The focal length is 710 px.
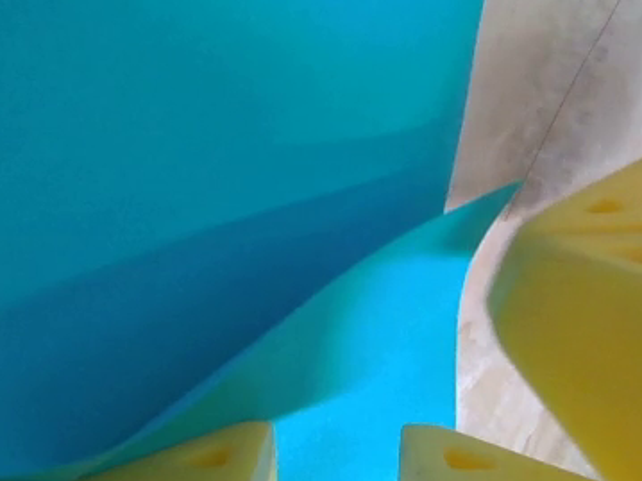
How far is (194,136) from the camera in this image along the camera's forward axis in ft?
0.228

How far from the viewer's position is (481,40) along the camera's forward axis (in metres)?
0.104

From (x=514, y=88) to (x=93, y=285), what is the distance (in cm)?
8.0

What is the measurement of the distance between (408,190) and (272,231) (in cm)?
2.8

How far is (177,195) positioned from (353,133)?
0.088 feet

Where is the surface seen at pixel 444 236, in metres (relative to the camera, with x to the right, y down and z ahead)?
(0.018, -0.001, 0.104)

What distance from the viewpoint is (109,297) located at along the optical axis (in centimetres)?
7.0

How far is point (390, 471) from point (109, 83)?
3.44 inches

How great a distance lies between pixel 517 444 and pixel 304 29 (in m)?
0.167

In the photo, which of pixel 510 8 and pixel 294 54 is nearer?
pixel 294 54

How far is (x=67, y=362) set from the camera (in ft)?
0.226

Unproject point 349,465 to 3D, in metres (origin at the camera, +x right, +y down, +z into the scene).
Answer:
(0.005, 0.036, 0.114)

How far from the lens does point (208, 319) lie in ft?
0.266

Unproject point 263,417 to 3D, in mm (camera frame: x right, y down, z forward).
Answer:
(-7, 23, 94)

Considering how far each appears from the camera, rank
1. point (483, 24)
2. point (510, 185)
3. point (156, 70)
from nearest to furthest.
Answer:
point (156, 70), point (483, 24), point (510, 185)

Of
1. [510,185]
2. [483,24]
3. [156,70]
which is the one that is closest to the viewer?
[156,70]

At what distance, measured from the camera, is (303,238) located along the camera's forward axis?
0.292 feet

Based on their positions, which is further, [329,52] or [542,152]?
[542,152]

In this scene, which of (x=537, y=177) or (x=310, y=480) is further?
(x=537, y=177)

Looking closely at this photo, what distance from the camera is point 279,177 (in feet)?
0.267

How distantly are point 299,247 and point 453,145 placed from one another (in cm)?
3.5

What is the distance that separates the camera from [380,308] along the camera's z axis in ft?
0.337

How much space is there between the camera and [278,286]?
3.49 inches
